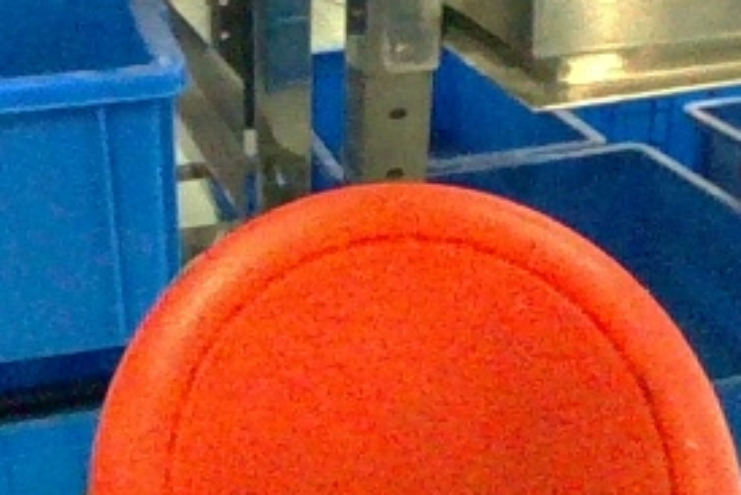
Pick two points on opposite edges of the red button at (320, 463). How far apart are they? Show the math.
Physical size ≈ 4.0 cm
Edges: (93, 463), (739, 463)
Size in the image = 739 - 93 = 646 px
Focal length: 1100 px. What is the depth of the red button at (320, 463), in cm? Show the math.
Depth = focal length × physical size / size in the image = 1100 × 4.0 / 646 = 6.8 cm
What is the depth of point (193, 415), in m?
0.067
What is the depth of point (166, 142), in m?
0.567
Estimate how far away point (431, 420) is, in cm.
6.8
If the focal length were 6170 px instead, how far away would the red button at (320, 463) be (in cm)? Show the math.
Depth = focal length × physical size / size in the image = 6170 × 4.0 / 646 = 38.2 cm
